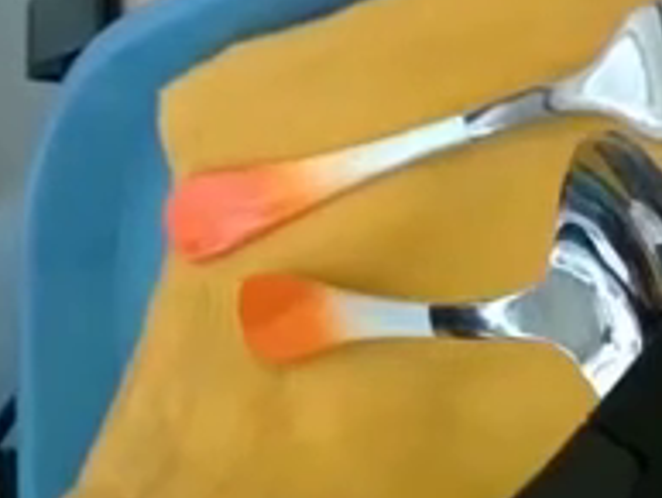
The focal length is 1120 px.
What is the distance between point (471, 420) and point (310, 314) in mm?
49

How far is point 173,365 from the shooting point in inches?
11.43

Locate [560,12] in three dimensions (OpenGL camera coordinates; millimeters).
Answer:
(40, 42, -191)

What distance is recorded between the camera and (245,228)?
272mm

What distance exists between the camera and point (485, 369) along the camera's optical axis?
0.699 ft

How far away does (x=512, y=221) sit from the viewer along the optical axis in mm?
205

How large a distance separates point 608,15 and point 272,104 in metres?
0.094

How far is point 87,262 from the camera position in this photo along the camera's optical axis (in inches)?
13.60

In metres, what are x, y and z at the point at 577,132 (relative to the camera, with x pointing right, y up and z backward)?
(0.043, 0.020, -0.192)

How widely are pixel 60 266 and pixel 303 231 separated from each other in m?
0.113

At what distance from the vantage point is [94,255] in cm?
34.6

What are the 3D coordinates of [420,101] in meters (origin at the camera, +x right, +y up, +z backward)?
(0.018, 0.029, -0.220)

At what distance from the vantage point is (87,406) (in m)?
0.345

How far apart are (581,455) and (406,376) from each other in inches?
6.39

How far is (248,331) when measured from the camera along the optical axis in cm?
27.1

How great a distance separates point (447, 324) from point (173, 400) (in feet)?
0.300

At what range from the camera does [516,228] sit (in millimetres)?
205

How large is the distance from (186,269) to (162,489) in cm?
5.3
